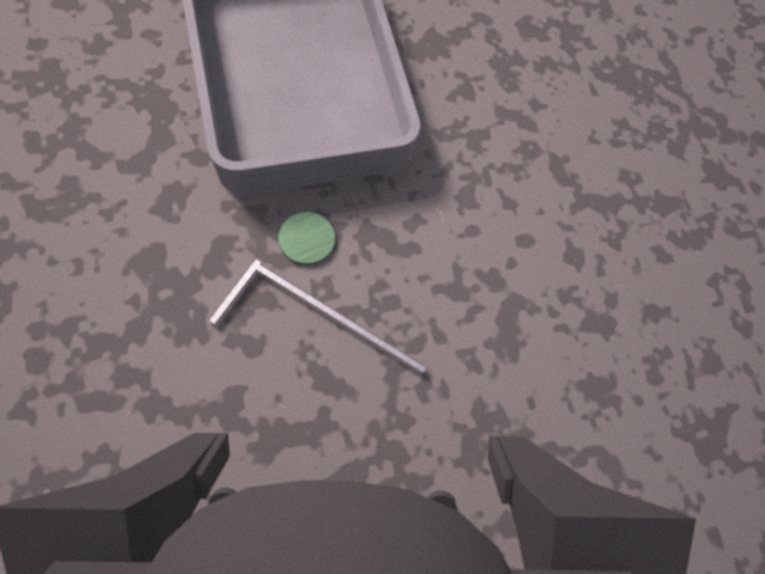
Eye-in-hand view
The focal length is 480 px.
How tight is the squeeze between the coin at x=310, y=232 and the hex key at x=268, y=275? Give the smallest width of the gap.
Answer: 0.7 cm
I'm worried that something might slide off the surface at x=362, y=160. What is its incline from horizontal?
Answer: 90°
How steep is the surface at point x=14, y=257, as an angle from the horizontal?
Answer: 0°
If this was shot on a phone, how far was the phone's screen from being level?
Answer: 20°
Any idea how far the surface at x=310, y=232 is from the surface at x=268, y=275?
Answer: 2.2 cm
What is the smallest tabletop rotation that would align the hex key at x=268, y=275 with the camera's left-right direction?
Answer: 31°
